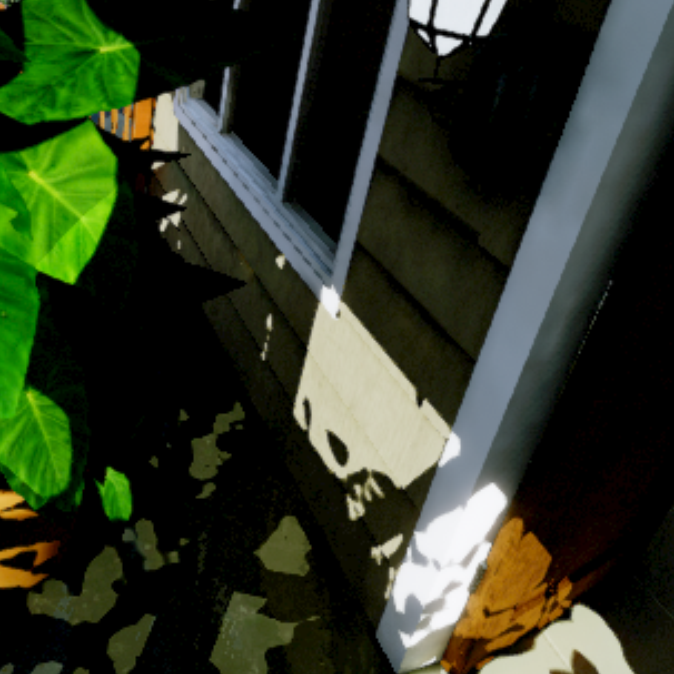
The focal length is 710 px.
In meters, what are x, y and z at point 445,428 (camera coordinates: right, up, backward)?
(0.27, -0.22, -1.84)

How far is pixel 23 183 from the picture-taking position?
0.85 m

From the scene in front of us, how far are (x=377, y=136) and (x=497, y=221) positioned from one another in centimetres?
55

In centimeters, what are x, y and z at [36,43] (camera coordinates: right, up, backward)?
(-39, 38, -87)

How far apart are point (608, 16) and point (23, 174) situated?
1041 mm

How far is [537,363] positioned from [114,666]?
53.8 inches

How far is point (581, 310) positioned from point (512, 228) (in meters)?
0.22

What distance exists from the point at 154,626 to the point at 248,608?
0.28 m

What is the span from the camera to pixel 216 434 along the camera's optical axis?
2768 millimetres

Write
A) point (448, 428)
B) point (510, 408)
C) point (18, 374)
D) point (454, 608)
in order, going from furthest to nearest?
point (454, 608) → point (448, 428) → point (510, 408) → point (18, 374)

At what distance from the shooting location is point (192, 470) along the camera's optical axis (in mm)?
2591

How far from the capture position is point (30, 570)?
2.02 meters

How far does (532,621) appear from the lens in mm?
2294

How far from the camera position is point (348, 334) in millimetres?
2252

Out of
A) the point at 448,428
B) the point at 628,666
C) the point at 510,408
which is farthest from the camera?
the point at 628,666

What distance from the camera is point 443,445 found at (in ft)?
6.15

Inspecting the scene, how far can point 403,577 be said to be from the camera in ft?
6.74

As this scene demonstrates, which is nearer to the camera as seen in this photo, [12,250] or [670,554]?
[12,250]

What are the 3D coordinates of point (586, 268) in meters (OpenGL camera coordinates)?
(0.50, 0.15, -1.45)

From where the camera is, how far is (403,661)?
2111 millimetres

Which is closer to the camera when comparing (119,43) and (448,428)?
(119,43)

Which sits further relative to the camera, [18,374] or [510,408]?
[510,408]

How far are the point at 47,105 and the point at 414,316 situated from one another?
1237mm
